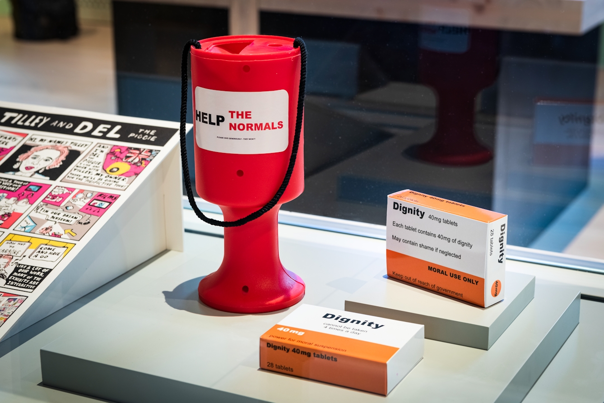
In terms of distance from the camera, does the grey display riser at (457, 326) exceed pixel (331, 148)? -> no
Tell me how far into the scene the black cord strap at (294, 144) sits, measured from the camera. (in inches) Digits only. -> 39.1
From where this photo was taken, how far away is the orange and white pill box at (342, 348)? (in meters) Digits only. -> 0.913
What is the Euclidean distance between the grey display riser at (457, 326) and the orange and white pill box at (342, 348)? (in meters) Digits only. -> 0.118
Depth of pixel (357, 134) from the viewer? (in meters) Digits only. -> 1.421
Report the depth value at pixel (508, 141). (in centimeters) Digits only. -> 143.5
